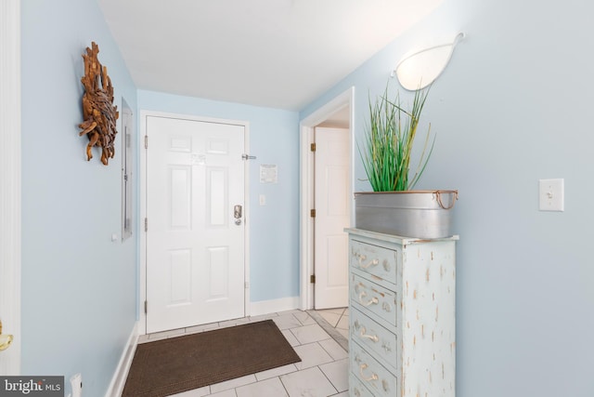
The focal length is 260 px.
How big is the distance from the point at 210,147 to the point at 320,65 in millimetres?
1317

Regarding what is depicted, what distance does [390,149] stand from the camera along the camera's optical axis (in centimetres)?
126

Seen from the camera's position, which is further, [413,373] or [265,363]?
[265,363]

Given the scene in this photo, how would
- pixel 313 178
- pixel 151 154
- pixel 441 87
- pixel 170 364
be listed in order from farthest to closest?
pixel 313 178 → pixel 151 154 → pixel 170 364 → pixel 441 87

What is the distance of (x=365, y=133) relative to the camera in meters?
1.91

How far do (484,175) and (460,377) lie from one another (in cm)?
97

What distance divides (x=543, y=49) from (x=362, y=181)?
1.19 m

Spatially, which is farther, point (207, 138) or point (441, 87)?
point (207, 138)

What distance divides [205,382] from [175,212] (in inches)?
56.6

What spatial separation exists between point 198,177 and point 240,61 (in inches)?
45.9

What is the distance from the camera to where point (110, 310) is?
1515 millimetres

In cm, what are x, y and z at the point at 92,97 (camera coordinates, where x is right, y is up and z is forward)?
(-89, 44, 111)

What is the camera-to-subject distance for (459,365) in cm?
124

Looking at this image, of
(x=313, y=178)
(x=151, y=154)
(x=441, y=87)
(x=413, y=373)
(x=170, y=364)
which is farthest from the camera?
(x=313, y=178)

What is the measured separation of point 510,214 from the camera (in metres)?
1.05

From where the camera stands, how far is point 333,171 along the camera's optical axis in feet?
9.66

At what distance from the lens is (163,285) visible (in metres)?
2.43

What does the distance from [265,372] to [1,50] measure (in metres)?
2.06

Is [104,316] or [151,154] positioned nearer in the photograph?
[104,316]

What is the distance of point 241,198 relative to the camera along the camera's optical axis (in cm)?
270

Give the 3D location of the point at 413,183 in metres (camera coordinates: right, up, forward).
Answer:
(0.66, 0.08, 1.46)

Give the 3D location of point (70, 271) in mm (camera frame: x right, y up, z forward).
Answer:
(-873, -282, 985)

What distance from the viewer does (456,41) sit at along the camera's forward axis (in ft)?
4.10
